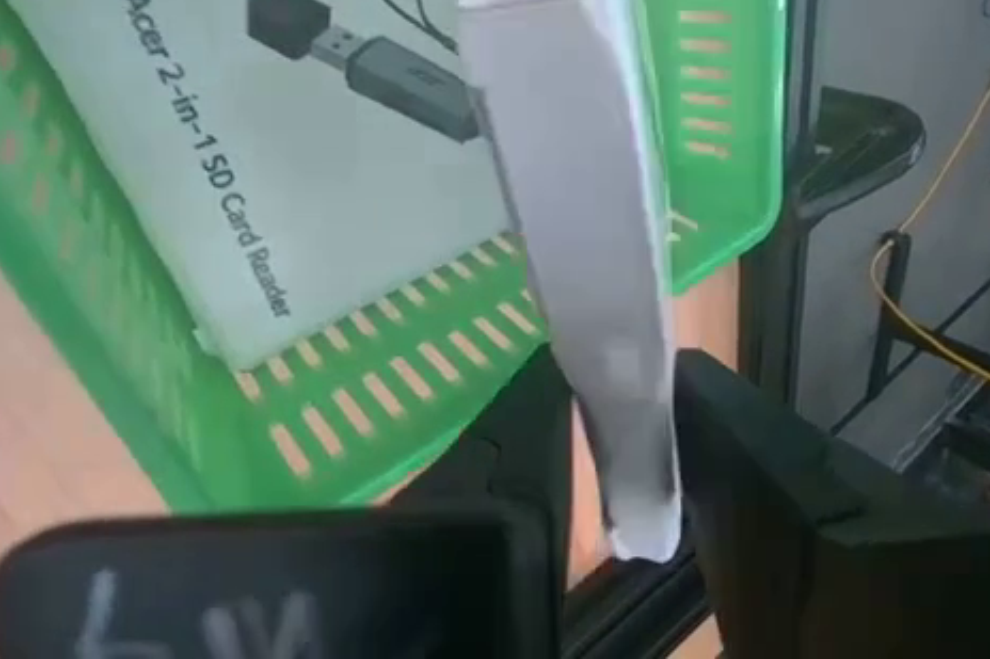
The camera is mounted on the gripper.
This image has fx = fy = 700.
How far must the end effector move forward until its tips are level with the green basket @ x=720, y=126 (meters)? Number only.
0.085
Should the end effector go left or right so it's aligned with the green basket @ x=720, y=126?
right
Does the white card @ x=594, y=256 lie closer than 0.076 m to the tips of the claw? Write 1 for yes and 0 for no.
1
